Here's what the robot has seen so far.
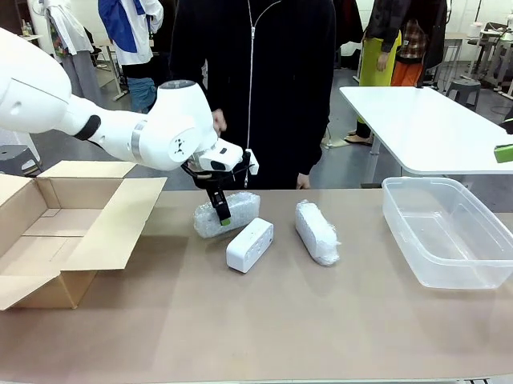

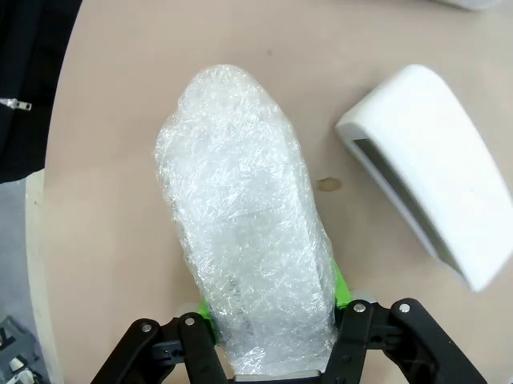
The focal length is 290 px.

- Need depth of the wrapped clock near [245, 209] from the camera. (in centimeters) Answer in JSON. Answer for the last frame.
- {"answer_cm": 9.8}
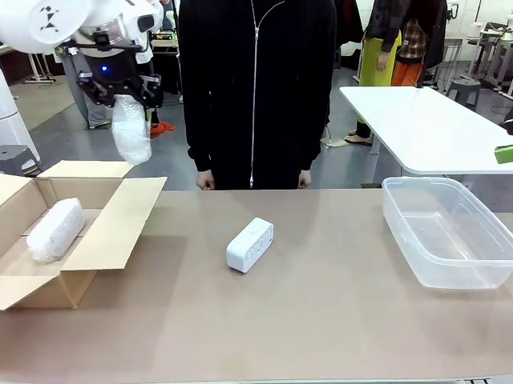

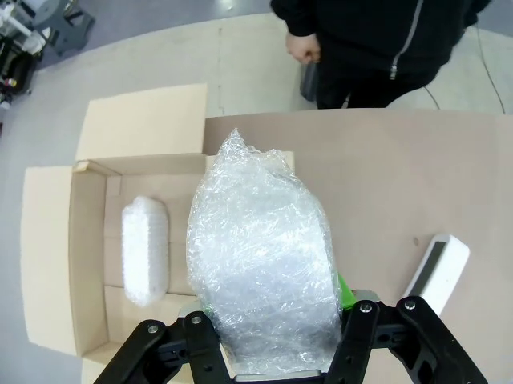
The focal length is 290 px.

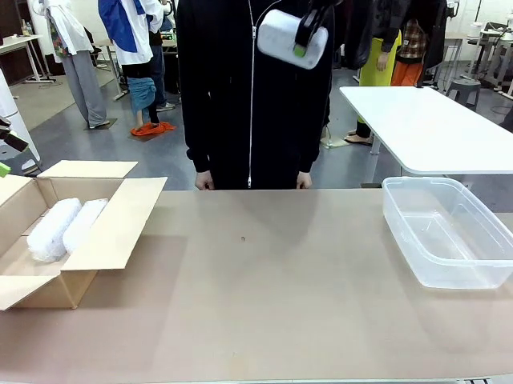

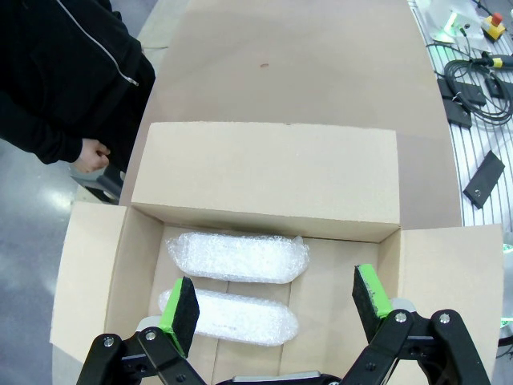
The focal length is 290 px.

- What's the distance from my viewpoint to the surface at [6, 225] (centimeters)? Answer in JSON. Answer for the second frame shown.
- {"answer_cm": 134.5}
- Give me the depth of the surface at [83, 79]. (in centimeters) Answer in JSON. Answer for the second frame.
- {"answer_cm": 19.9}
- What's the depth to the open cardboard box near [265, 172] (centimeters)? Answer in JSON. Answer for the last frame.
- {"answer_cm": 34.8}
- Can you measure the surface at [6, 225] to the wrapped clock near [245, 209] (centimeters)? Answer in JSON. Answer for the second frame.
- {"answer_cm": 202.7}
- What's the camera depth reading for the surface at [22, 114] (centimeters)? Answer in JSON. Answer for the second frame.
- {"answer_cm": 25.8}
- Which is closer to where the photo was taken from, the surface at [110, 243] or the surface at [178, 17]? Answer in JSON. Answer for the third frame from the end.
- {"answer": "surface at [110, 243]"}
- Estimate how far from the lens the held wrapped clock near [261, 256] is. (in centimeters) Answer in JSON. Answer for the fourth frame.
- {"answer_cm": 9.5}
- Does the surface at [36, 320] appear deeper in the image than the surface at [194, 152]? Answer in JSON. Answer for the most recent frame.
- {"answer": true}
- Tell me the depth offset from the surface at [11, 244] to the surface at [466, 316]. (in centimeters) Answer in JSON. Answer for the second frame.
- {"answer_cm": -116.1}
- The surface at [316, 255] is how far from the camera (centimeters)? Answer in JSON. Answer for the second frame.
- {"answer_cm": 10.2}
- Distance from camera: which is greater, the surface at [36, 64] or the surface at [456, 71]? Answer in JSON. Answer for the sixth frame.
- {"answer": "surface at [456, 71]"}
